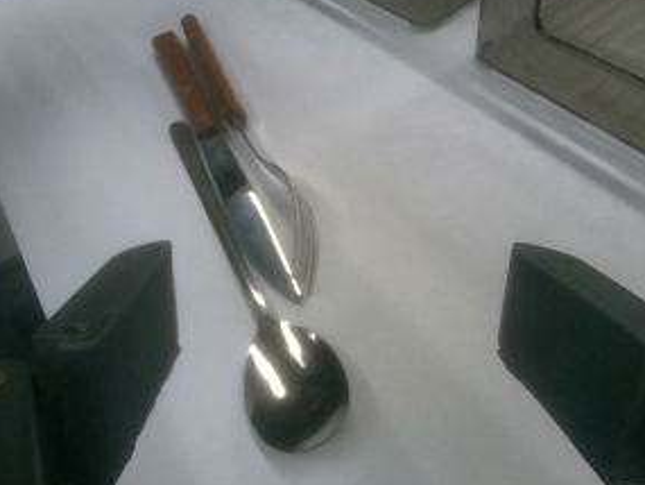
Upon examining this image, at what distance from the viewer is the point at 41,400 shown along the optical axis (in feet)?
0.205

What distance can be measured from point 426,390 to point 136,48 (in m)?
0.270

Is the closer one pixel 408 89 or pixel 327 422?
pixel 327 422

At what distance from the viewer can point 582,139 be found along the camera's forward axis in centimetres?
21.9

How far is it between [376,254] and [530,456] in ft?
0.286

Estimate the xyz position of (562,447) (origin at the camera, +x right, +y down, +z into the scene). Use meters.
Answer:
(0.073, 0.063, 0.155)

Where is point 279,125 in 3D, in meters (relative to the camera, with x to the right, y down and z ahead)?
(-0.022, -0.060, 0.250)

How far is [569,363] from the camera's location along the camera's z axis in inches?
3.25

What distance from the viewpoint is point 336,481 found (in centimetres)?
15.8

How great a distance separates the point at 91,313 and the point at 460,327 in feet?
0.458

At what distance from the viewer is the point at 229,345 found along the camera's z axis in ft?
0.616

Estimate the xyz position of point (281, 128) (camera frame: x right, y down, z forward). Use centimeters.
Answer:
(-2.1, -5.8, 24.9)

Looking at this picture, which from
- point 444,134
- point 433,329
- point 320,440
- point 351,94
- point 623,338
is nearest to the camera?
point 623,338

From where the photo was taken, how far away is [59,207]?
0.241 m

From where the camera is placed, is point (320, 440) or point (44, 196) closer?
point (320, 440)

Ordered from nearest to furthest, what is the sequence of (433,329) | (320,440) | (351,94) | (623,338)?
(623,338), (320,440), (433,329), (351,94)

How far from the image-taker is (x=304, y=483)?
0.159 metres

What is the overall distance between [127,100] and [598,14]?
0.838 ft

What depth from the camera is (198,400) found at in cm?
17.8

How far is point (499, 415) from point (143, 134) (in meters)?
0.216

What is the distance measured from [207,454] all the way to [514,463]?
10.0cm

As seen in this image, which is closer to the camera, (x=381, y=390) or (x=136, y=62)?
(x=381, y=390)

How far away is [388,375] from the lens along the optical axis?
17.4 cm
